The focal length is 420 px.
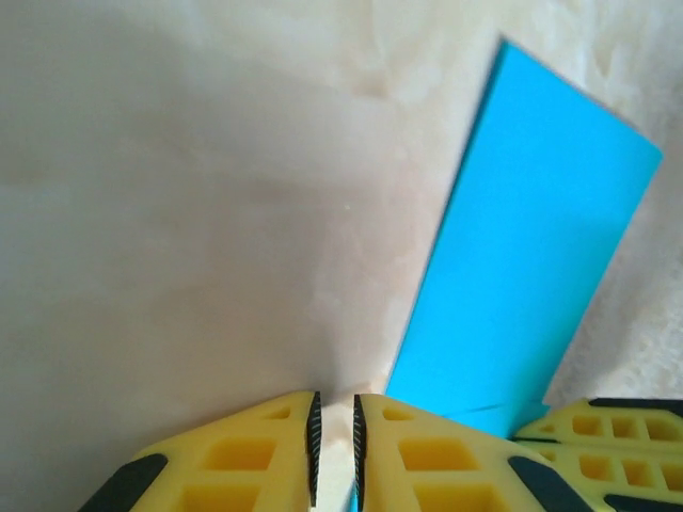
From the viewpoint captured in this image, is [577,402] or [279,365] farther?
[577,402]

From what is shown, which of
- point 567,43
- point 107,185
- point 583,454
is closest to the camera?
point 107,185

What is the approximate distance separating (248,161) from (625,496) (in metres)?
0.15

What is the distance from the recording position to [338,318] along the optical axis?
9.0cm

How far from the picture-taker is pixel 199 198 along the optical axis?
64mm

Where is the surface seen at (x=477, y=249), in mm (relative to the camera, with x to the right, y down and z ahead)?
(38, -3, 112)

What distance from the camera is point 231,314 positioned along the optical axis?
7.4cm

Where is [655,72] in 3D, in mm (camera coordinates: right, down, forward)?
(109, -64, 141)

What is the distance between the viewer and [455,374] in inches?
4.97

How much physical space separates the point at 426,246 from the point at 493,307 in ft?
0.14

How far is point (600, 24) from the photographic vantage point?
112 mm

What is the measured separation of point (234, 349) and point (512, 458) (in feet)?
0.16

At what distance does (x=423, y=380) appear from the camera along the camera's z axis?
11.7 cm

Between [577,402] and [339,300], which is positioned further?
[577,402]

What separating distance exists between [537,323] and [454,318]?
51 mm

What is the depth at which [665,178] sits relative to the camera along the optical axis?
0.18 meters

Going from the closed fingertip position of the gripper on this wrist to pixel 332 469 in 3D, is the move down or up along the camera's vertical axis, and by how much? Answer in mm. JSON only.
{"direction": "down", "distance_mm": 19}

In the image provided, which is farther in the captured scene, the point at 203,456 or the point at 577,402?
the point at 577,402

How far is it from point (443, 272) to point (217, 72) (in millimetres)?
71

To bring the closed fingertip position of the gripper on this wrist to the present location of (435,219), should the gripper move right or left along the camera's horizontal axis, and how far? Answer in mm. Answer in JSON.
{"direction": "right", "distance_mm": 23}

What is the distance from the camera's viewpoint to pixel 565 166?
4.89 inches

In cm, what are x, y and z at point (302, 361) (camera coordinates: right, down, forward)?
(-0.7, 2.1, 8.8)

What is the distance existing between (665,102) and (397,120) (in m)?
0.13

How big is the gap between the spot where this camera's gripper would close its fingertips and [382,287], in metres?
0.03

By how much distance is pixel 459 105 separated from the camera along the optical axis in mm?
91

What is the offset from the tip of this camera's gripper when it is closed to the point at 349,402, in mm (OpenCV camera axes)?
(3, 0, 7)

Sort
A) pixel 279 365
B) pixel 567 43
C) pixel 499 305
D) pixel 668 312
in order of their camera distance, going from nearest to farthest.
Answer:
1. pixel 279 365
2. pixel 567 43
3. pixel 499 305
4. pixel 668 312
